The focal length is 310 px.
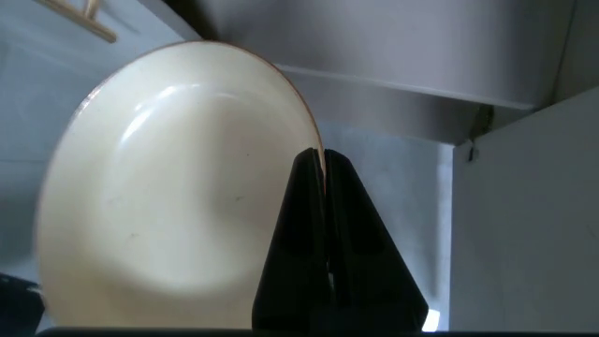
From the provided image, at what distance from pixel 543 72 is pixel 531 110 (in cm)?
4.3

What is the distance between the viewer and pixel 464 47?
13.75 inches

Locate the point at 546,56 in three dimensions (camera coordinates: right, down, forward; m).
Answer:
(0.270, -0.122, 0.330)

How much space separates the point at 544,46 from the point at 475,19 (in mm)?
77

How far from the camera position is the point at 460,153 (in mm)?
577

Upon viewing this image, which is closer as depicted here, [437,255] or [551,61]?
[551,61]

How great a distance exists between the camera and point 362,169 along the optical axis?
733 millimetres

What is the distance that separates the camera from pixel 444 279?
702 mm

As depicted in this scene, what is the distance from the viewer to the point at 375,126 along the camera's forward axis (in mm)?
629

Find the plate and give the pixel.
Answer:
[178,187]

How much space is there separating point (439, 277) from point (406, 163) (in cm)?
27.6

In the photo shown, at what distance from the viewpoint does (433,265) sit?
70.7 centimetres

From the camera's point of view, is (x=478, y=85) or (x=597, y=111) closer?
(x=597, y=111)

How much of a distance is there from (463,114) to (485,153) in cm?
14.2

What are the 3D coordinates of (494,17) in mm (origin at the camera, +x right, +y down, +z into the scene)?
(222, -171, 342)

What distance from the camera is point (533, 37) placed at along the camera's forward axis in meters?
0.334

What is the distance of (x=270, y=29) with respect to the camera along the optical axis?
40.1cm

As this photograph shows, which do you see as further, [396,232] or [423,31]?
[396,232]
